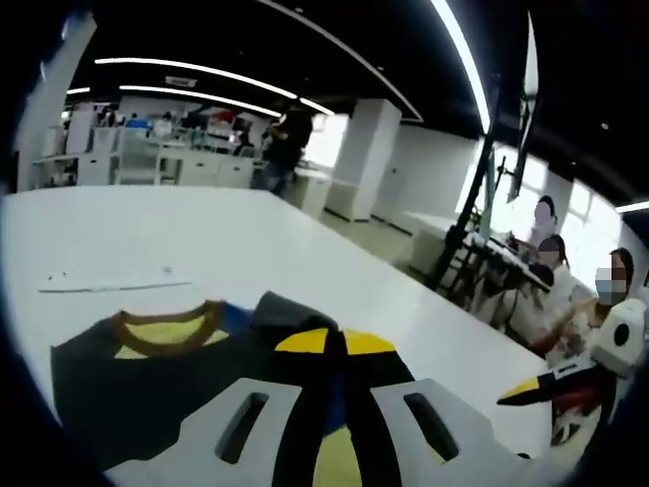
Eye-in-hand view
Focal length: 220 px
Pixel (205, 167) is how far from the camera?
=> Around 69.1in.
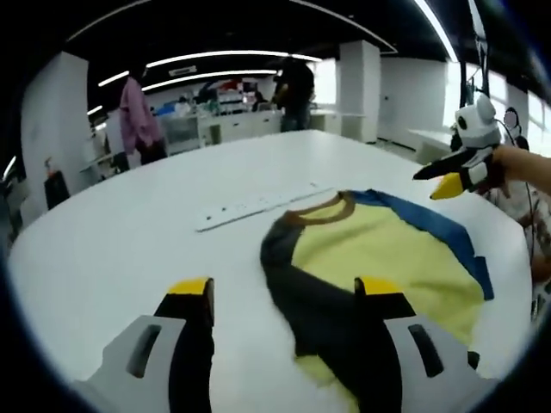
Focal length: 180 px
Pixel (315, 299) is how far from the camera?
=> Around 6.5in.
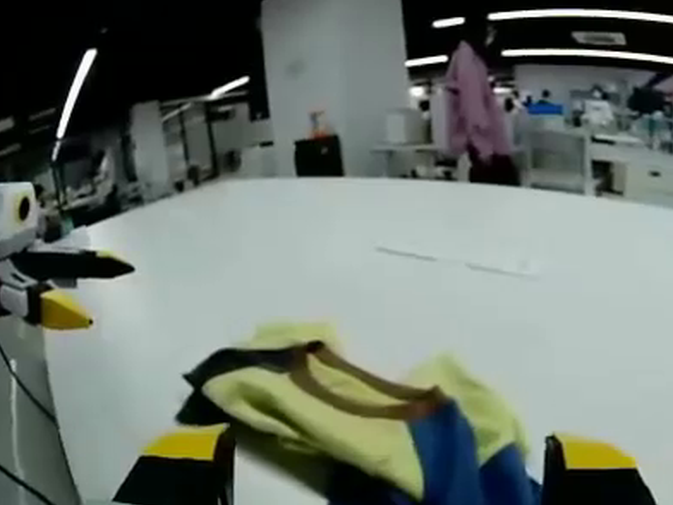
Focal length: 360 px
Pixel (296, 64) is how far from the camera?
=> Around 120.0in.
